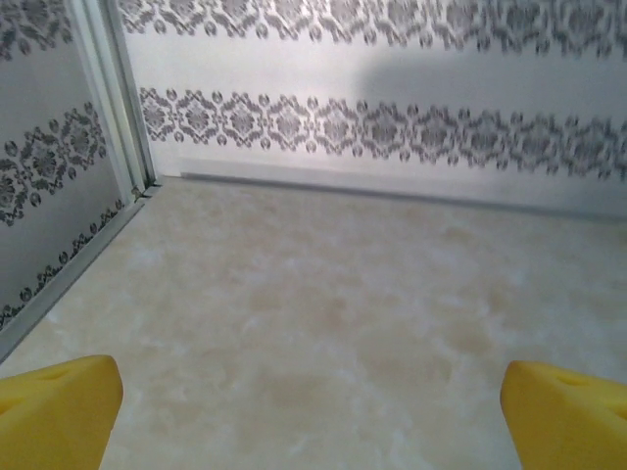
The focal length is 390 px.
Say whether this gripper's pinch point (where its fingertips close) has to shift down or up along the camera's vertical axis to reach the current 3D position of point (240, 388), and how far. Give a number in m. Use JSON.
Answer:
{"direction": "down", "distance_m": 0.073}

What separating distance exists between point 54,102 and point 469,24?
0.443m

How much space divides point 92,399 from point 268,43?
0.436 m

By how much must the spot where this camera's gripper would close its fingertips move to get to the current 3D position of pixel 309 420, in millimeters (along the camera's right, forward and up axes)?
(1, 162, -87)

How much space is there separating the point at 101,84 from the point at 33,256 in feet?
0.701

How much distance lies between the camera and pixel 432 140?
1.548 feet

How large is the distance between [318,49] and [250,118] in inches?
4.71

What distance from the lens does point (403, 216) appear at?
1.485ft

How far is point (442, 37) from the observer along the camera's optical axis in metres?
0.407

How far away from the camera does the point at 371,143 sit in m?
0.485

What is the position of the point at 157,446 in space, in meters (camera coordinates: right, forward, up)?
(-0.094, 0.240, -0.131)

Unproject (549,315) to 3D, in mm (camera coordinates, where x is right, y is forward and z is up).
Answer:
(212, 334, -68)

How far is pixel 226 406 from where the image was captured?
0.263 meters

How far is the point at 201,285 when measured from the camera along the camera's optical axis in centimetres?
35.6

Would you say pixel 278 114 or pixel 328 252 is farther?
pixel 278 114

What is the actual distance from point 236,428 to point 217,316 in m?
0.099

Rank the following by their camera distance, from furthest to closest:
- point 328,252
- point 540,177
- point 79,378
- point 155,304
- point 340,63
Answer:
1. point 540,177
2. point 340,63
3. point 328,252
4. point 155,304
5. point 79,378

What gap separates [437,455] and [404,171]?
13.59 inches

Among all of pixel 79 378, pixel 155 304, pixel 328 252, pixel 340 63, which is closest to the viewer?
pixel 79 378

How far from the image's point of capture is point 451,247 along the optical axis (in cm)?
40.9

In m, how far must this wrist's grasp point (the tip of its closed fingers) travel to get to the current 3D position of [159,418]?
0.208

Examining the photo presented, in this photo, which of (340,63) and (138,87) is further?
(138,87)

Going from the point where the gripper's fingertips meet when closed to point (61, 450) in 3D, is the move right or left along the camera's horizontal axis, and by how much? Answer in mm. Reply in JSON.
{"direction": "left", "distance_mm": 48}

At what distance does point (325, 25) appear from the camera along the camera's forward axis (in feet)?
1.368

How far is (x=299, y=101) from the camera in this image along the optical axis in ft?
1.537

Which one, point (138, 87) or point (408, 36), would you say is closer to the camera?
point (408, 36)

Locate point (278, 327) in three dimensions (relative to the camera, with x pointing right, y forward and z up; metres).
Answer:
(-0.023, 0.318, -0.074)
